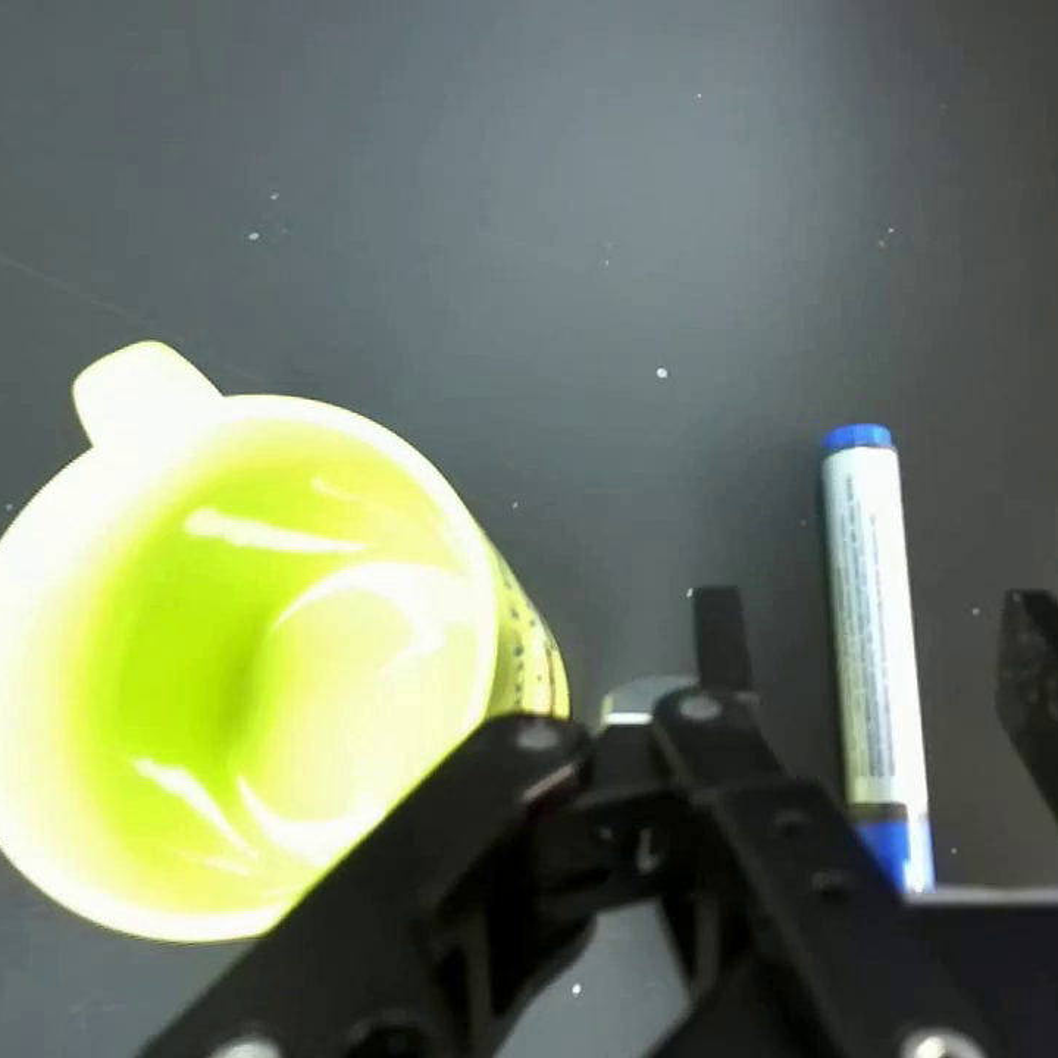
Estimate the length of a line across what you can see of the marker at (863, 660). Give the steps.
True size ≈ 1.9 cm
Opposite edges: (833, 663), (915, 656)
Apparent size = sqrt((915 - 833)^2 + (663 - 656)^2) = 82 px
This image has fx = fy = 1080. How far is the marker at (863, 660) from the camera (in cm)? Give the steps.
Distance = focal length * true size / apparent size = 1080 * 1.9 / 82 = 25.0 cm
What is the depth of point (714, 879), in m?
0.102
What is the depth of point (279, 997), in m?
0.082
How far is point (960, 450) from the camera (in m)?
0.275
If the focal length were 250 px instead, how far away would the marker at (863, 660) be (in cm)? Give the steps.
Distance = focal length * true size / apparent size = 250 * 1.9 / 82 = 5.8 cm
